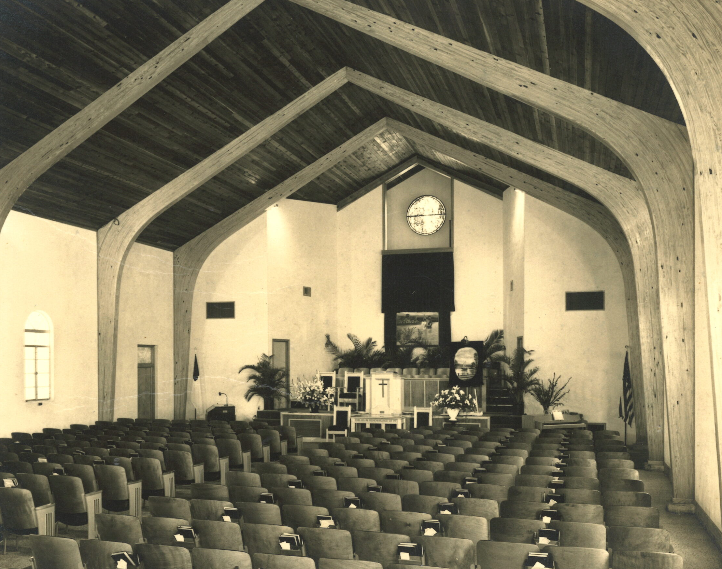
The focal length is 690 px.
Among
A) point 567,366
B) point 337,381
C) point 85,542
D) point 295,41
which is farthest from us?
point 337,381

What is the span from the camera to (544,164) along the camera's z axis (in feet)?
42.0

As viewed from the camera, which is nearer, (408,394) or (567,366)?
(567,366)

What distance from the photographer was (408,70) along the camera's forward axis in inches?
486

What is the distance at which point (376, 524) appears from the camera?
19.4 ft

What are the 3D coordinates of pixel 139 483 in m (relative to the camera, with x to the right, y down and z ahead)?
(-2.61, 2.35, 8.13)

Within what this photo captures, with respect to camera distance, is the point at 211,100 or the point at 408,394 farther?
the point at 408,394

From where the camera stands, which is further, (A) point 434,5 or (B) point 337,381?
(B) point 337,381

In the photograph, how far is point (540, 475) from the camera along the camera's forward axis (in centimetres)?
775

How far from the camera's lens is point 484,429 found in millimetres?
14307

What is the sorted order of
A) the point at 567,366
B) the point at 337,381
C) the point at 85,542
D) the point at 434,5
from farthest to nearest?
1. the point at 337,381
2. the point at 567,366
3. the point at 434,5
4. the point at 85,542

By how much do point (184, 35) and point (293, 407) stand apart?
451 inches

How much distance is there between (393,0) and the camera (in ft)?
31.2

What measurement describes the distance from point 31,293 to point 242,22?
703 cm

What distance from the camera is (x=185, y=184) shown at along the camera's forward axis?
599 inches

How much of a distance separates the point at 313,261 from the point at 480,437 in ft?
36.9

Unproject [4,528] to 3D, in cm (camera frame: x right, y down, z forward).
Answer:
(-353, 242, 682)

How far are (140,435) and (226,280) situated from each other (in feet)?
27.4

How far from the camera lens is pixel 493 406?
18.6 meters

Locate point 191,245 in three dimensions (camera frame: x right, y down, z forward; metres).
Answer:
(-4.78, -1.10, 19.38)

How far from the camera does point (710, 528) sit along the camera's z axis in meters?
7.92

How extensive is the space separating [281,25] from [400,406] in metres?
9.07

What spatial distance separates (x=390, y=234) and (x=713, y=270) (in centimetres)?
1791
